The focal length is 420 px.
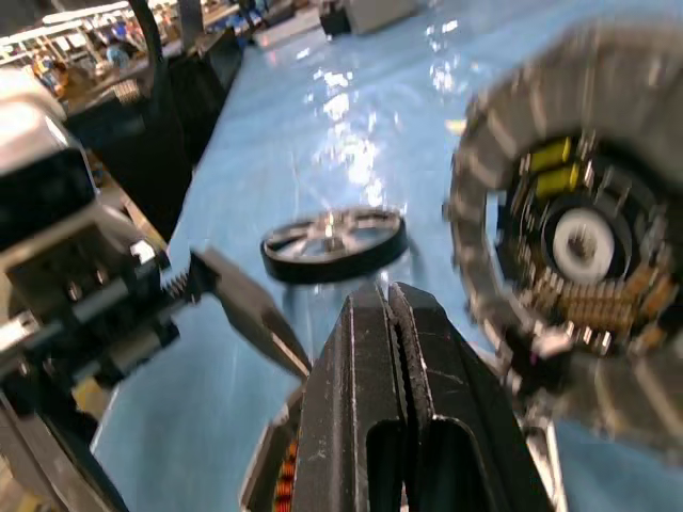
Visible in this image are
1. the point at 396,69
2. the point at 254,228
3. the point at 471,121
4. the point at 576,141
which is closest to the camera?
the point at 576,141

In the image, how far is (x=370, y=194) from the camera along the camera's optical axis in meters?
0.321

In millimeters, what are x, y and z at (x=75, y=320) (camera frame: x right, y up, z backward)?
(-96, -23, -151)

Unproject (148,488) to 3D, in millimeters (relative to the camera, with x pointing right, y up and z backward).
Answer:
(-89, -108, -194)

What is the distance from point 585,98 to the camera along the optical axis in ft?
0.296

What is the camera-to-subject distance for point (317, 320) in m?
0.240

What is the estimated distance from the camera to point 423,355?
67mm

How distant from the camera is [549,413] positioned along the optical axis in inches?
4.59

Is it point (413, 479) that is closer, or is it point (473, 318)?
point (413, 479)

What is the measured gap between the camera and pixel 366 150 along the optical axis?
38.4 centimetres

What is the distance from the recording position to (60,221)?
0.144m

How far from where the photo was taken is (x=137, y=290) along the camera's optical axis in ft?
0.563

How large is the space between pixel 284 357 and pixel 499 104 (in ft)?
0.359

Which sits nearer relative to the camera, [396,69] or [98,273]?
[98,273]

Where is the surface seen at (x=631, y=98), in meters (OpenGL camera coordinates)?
(0.057, 0.031, -0.081)

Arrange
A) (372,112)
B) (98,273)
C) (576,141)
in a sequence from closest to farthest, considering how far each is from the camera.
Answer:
(576,141), (98,273), (372,112)

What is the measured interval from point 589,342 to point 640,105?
5.6 centimetres

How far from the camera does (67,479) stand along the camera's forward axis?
0.401 feet

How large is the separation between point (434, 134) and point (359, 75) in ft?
0.884

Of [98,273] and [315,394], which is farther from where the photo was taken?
[98,273]

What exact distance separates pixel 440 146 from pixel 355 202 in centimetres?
8.5

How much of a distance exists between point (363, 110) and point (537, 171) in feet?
1.263

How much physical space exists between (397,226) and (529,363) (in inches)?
5.11
